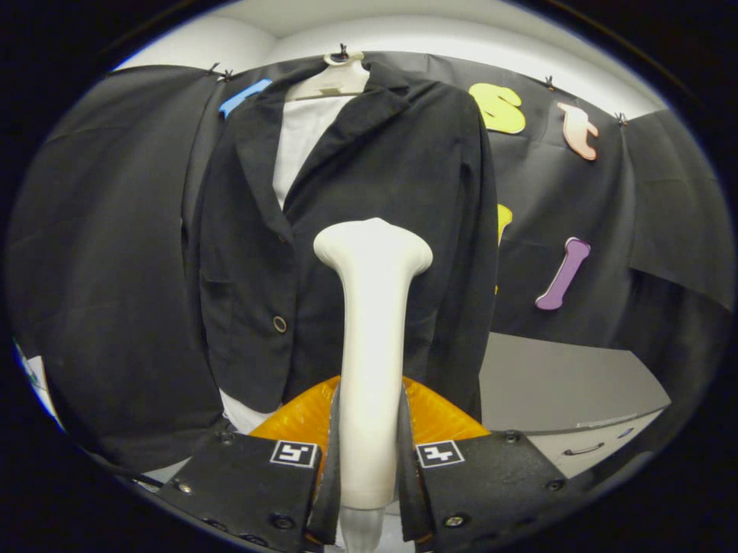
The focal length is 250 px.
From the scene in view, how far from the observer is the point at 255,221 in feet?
0.924

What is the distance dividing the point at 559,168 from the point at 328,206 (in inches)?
29.15

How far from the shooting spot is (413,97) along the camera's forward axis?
225 millimetres

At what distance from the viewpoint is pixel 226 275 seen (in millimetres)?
304

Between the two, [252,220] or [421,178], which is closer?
[421,178]

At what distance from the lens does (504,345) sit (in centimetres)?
41.9

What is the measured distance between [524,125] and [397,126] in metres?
0.643

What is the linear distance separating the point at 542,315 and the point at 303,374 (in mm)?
747

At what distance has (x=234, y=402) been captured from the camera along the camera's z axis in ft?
1.101

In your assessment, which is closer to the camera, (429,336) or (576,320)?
(429,336)

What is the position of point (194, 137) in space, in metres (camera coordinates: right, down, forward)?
(-0.717, -0.652, 0.642)

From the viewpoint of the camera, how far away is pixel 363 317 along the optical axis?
0.130 meters

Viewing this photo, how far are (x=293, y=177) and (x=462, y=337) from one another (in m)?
0.313

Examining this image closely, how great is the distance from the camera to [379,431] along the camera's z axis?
93 mm

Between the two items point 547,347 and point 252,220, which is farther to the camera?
point 547,347

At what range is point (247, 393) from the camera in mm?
308

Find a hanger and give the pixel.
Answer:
(335,81)

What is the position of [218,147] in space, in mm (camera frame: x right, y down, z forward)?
(-236, -233, 279)
